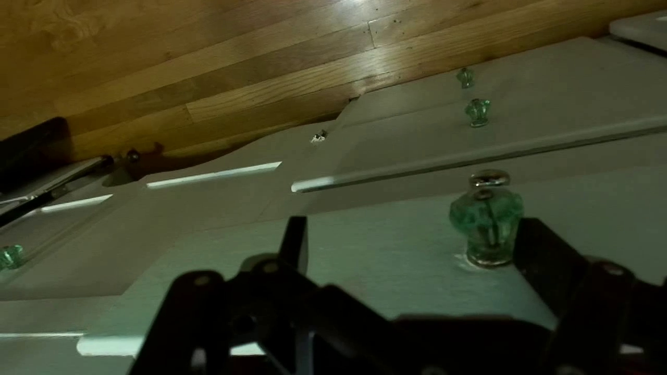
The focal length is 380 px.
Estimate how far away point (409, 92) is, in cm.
70.9
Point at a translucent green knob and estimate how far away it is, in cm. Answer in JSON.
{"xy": [478, 105], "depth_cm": 44.2}
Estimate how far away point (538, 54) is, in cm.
67.1
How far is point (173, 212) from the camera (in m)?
0.571
